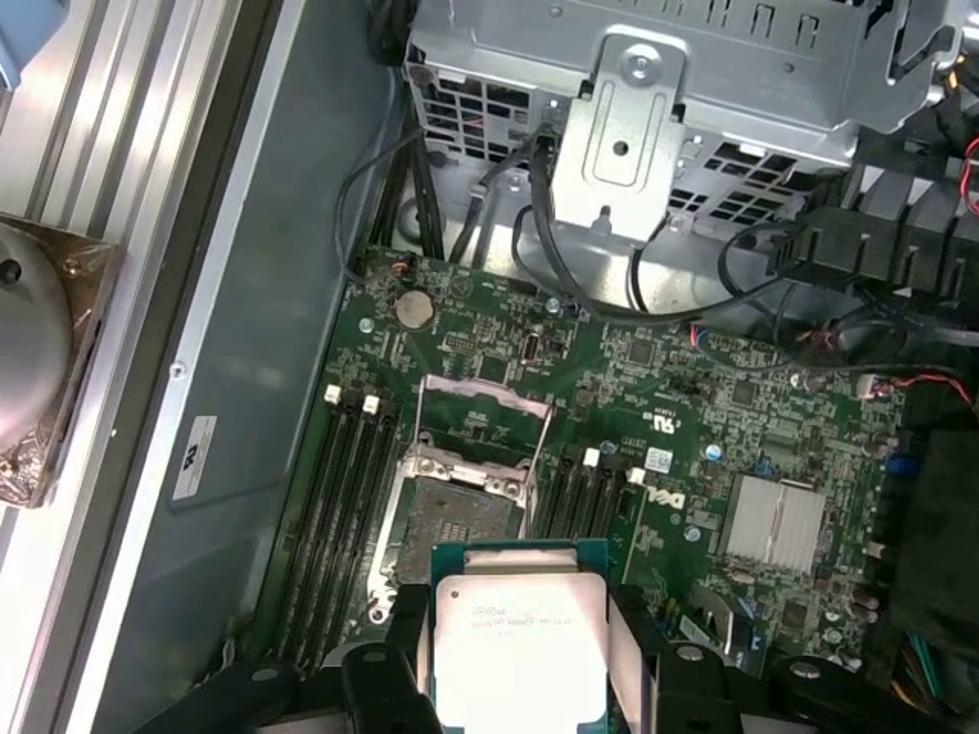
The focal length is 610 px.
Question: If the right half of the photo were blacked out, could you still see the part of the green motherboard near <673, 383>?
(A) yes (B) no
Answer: B

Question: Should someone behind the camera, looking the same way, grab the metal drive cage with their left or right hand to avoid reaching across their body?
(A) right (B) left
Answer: A

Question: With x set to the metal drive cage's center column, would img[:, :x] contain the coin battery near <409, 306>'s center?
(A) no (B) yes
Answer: B

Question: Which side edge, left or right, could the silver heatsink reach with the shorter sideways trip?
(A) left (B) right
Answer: B

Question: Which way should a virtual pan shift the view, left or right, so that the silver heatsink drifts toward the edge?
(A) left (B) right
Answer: A

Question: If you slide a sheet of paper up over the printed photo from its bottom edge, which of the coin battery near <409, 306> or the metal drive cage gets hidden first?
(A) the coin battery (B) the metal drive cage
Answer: A

